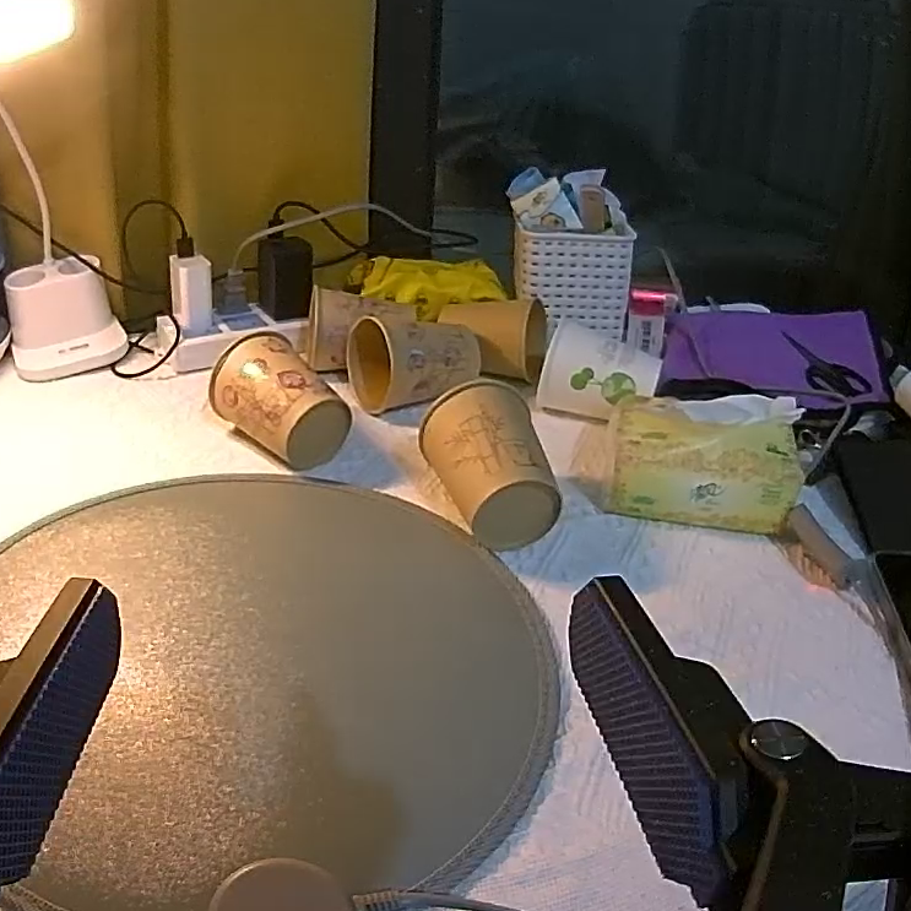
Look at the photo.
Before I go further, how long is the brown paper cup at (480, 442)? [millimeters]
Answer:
101 millimetres.
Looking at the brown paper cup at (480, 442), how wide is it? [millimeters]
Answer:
58 millimetres.
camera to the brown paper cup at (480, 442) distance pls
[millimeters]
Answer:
416 millimetres.
